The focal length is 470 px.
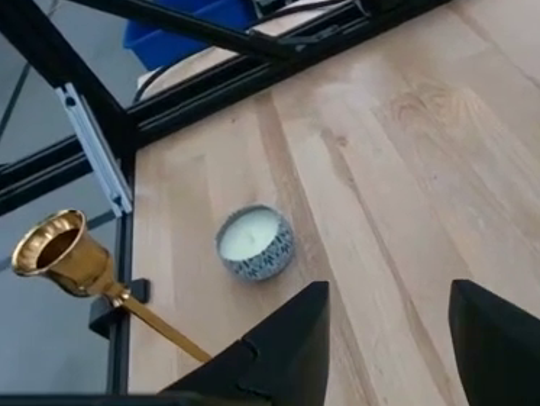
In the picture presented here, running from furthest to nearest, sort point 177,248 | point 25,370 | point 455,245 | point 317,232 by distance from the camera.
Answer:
point 25,370, point 177,248, point 317,232, point 455,245

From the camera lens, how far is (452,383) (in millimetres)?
273

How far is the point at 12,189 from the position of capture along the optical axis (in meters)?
0.643

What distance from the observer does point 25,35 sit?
0.505 m

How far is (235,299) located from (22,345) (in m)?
1.657

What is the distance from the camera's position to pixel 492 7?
0.499 metres

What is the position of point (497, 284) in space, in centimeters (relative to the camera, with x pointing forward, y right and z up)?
(29.9, 15.5, -5.6)

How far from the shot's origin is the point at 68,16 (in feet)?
12.748

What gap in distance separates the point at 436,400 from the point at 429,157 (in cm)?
21.0

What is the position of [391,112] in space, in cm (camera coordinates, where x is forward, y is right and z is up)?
(45.9, 12.2, 9.1)

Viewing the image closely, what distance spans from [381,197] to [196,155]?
9.56 inches

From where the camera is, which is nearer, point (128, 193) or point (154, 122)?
point (128, 193)

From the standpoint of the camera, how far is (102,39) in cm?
328.1

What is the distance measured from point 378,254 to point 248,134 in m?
0.239

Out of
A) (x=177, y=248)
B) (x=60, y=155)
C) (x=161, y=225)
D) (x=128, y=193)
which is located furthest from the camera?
(x=60, y=155)

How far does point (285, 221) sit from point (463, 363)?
303mm

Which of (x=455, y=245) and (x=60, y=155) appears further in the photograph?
(x=60, y=155)

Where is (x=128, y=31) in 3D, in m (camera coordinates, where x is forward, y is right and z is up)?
(2.245, -0.623, 0.768)

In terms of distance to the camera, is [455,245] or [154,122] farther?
[154,122]

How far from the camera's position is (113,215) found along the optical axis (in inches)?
21.57

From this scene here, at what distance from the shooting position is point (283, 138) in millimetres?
506

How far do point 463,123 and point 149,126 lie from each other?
37.5cm

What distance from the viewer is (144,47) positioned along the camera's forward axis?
2.096 metres
